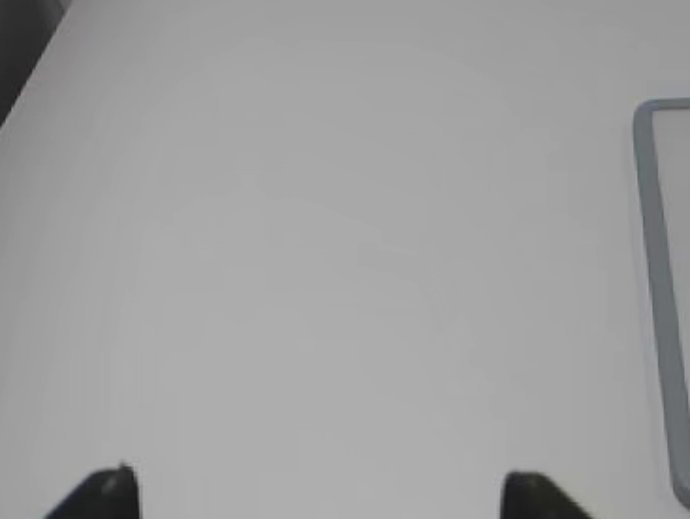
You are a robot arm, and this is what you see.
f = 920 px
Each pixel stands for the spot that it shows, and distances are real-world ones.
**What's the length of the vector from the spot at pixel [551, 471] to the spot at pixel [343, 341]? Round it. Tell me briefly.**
About 0.11m.

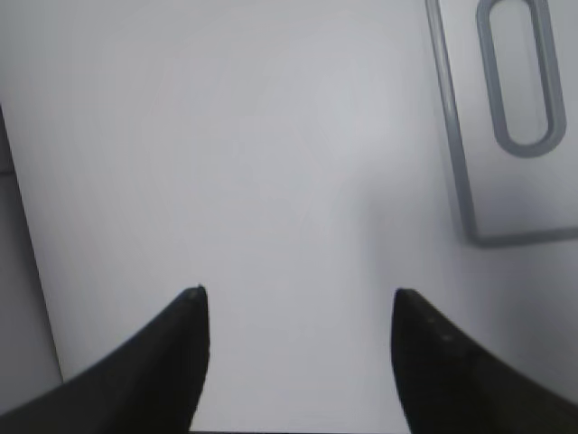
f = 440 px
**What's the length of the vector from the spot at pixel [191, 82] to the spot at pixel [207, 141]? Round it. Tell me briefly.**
About 0.05m.

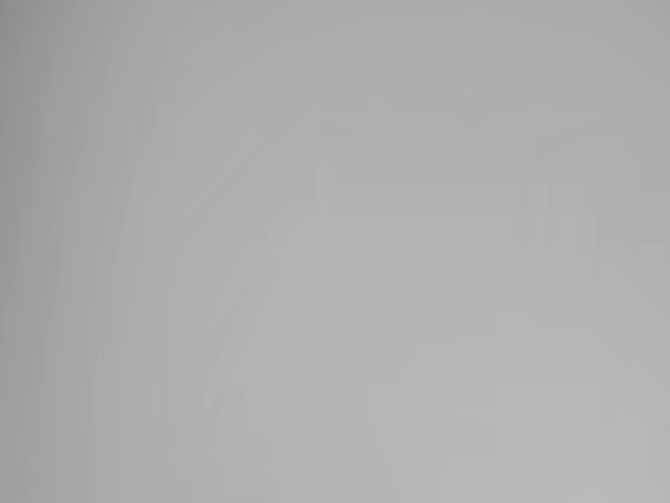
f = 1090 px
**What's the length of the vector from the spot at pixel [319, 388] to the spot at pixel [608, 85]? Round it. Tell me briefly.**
About 0.16m.

